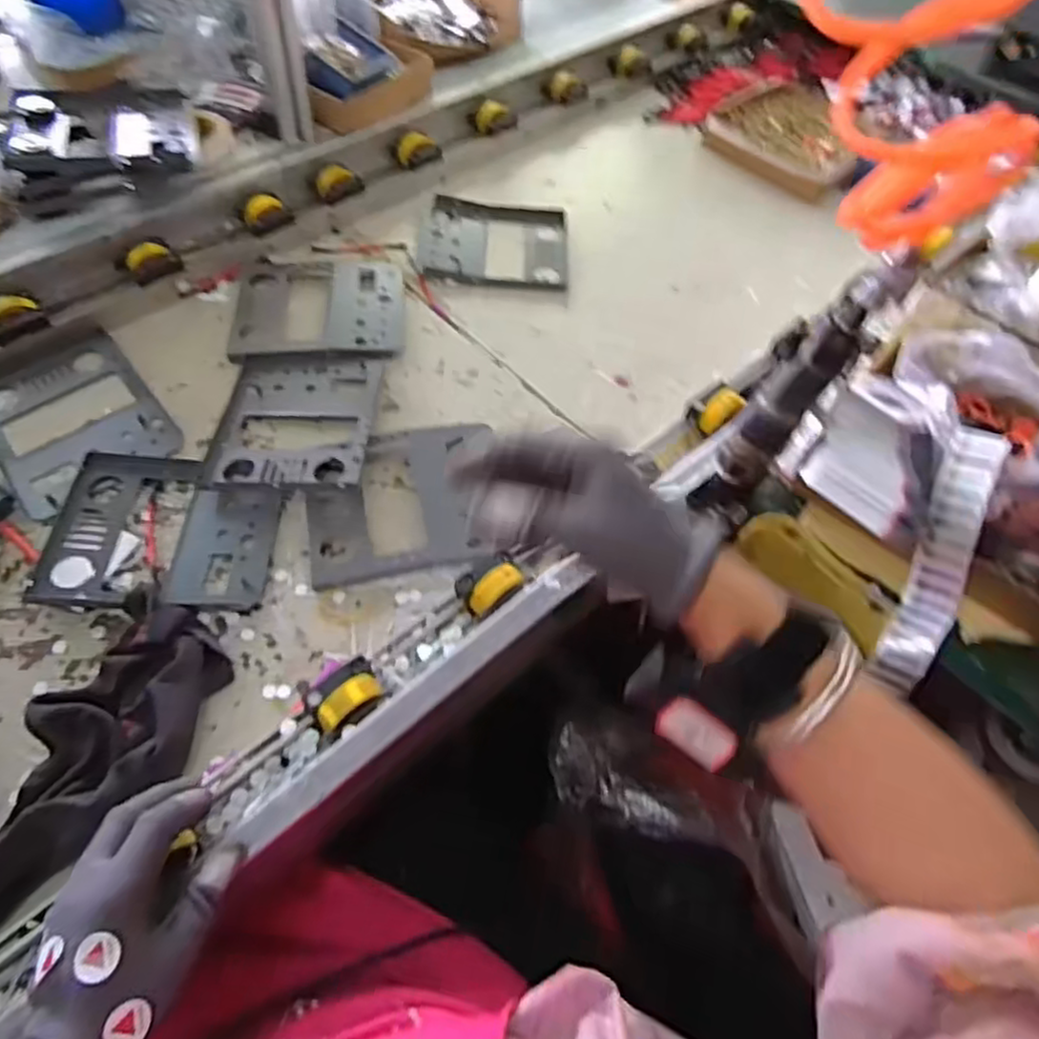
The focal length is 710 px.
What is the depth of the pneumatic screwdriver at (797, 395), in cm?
54.6
